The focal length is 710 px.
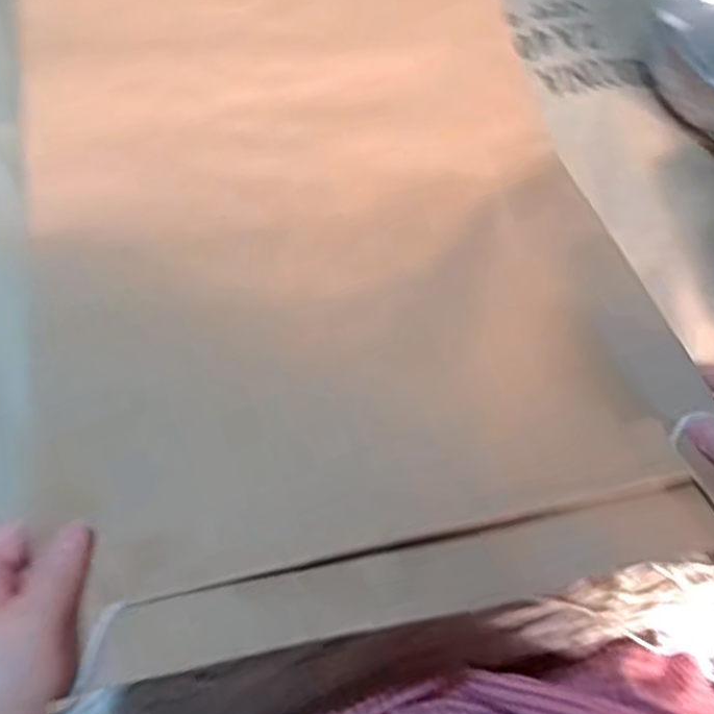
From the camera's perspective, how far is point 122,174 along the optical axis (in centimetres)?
41.1

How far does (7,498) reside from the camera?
40.3cm

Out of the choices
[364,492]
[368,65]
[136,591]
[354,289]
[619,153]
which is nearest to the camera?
[136,591]

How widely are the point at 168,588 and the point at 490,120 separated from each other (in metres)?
0.365

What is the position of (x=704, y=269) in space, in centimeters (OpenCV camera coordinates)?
(24.1, -6.9, 54.0)

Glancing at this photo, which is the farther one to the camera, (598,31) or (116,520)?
(598,31)

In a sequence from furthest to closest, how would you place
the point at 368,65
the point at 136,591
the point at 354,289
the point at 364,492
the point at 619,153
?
the point at 619,153, the point at 368,65, the point at 354,289, the point at 364,492, the point at 136,591

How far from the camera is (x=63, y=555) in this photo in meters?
0.332

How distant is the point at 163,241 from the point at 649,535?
0.292m

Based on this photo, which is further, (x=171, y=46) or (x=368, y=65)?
(x=368, y=65)

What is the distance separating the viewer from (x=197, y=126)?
0.440 meters

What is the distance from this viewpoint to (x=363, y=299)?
1.429 feet

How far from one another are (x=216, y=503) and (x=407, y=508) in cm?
9.5

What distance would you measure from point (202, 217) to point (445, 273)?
0.155 m

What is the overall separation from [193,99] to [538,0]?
327 mm

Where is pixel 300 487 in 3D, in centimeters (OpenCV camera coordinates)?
(-3.2, 6.2, 38.5)

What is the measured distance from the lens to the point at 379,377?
0.417 m

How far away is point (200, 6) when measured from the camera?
1.495 feet

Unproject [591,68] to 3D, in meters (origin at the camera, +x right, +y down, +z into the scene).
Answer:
(0.186, -0.234, 0.566)

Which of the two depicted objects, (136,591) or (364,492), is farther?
(364,492)

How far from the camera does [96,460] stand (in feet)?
1.170

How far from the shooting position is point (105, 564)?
34.1 centimetres

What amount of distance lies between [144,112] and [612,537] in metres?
0.353
